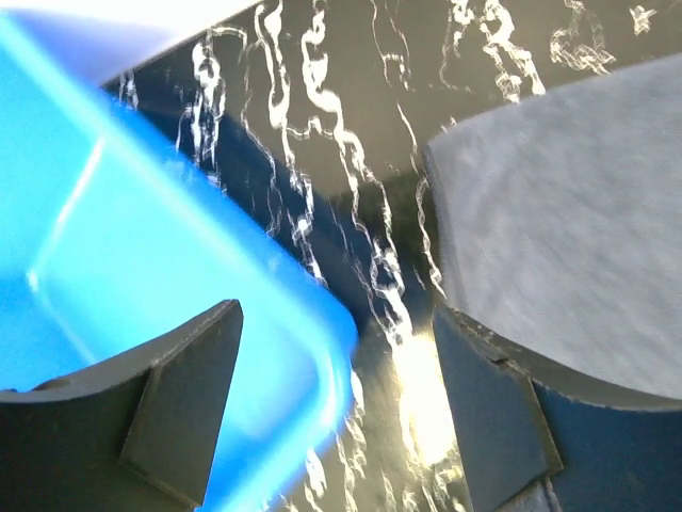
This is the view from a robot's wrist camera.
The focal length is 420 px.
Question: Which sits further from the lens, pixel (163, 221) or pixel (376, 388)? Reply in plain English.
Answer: That would be pixel (163, 221).

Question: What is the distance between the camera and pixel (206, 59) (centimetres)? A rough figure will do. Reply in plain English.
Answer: That's 38 centimeters.

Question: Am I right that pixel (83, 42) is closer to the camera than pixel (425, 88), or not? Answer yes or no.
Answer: no

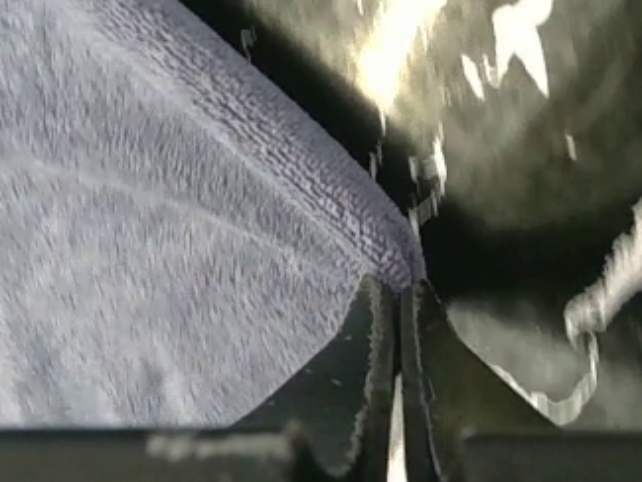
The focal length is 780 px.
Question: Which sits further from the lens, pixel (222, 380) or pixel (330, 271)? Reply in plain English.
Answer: That would be pixel (222, 380).

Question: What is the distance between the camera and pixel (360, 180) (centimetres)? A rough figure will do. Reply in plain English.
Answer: That's 14 centimeters.

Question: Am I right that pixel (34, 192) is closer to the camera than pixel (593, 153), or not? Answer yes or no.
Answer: no

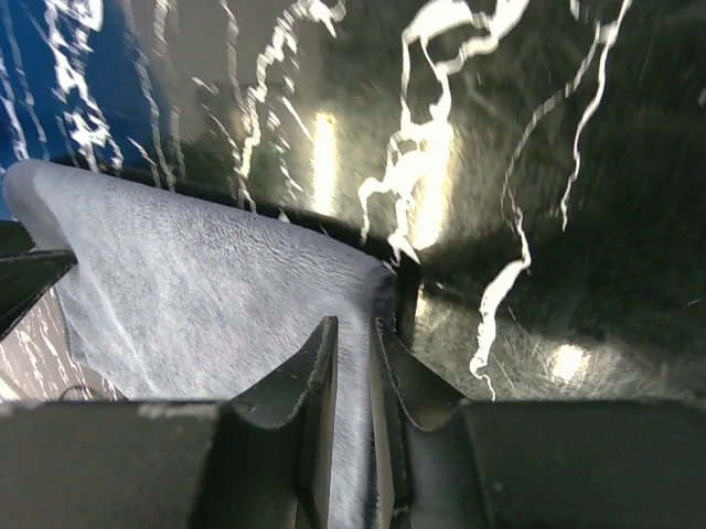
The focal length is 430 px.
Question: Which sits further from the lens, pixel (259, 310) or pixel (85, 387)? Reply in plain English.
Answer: That would be pixel (85, 387).

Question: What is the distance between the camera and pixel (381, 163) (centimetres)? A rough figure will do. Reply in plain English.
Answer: That's 15 centimeters.

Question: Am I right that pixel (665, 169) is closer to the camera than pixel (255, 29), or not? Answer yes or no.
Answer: yes

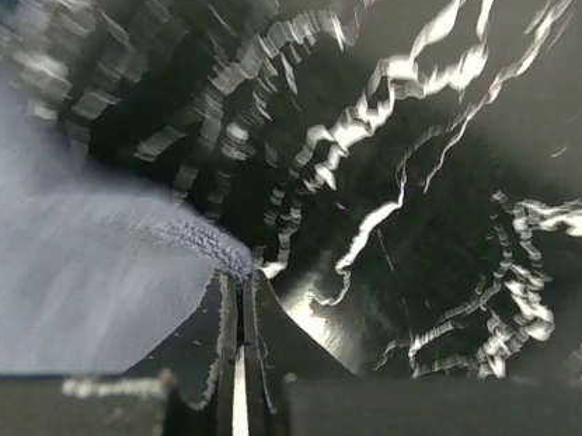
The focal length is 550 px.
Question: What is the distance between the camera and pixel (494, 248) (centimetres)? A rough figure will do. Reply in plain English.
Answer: That's 30 centimeters.

